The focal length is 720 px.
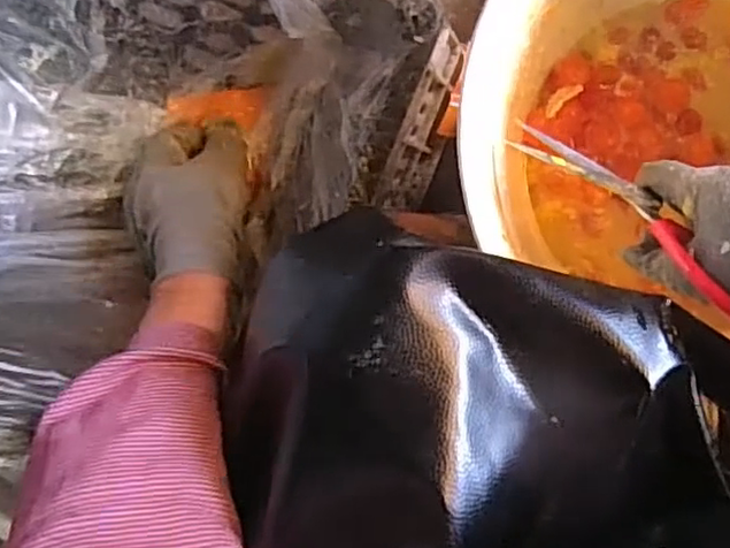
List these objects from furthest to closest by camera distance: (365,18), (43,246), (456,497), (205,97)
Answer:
(205,97) > (43,246) > (365,18) > (456,497)

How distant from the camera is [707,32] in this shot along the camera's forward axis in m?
0.521

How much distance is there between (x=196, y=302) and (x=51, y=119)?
20.6 cm

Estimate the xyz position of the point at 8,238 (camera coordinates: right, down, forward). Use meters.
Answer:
(-0.225, -0.026, 0.512)

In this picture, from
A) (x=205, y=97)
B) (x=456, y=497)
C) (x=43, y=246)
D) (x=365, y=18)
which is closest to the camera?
(x=456, y=497)

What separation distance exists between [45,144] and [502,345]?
39.1 centimetres

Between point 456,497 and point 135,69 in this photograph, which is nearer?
point 456,497

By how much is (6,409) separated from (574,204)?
0.398m

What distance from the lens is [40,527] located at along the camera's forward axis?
1.076 ft

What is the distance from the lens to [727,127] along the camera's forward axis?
52.9 cm

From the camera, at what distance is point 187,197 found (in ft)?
1.612

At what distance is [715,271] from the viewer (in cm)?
31.3

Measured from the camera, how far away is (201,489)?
1.114 feet

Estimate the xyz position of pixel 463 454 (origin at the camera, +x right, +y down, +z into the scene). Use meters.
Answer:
(0.042, 0.073, 0.307)

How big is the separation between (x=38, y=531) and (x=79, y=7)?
36.5 cm

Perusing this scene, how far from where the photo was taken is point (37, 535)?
32.5 centimetres

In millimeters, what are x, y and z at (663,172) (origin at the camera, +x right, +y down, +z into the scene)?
(157, -53, 356)

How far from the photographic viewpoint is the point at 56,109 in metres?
0.547

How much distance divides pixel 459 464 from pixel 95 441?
16.6 cm

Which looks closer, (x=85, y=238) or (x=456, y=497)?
(x=456, y=497)

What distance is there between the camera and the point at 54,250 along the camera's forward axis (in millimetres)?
528

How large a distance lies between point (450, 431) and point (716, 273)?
0.460 ft

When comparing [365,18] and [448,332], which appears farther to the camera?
[365,18]
